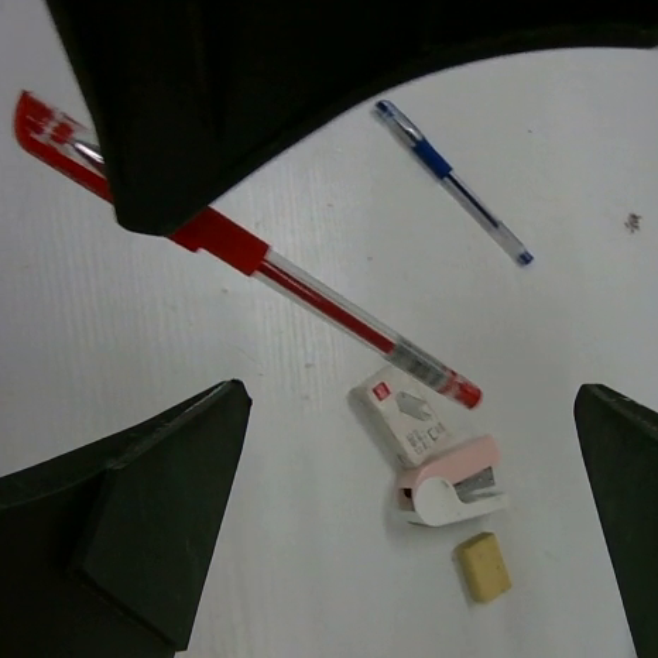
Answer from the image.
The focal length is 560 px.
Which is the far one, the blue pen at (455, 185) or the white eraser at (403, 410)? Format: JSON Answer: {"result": "blue pen"}
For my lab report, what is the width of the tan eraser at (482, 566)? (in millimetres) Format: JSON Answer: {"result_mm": 24}
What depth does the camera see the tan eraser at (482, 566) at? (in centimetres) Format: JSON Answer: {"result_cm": 31}
